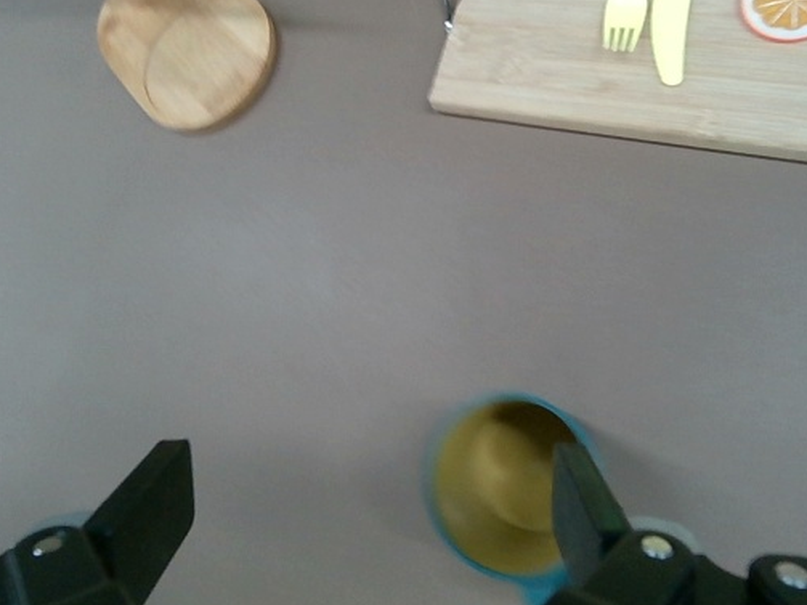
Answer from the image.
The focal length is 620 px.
If the hand keeps moving straight where it points, how far until the fingertips are level with the cup at (490, 454)?
Answer: 7.9 in.
Give me the side offset to the cup at (490, 454), measured from the fingertips.
Answer: 2.3 in to the right.
